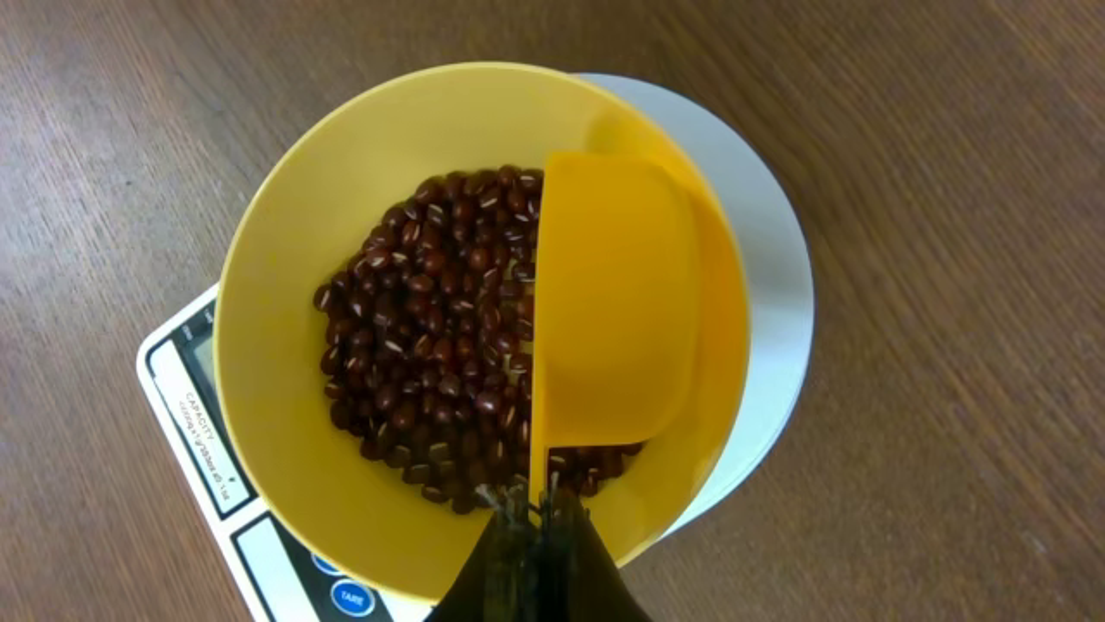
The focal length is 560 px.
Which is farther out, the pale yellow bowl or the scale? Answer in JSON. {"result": "scale"}
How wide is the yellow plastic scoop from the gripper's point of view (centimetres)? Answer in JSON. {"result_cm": 3.5}
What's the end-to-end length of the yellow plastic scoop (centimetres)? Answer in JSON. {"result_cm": 6.0}
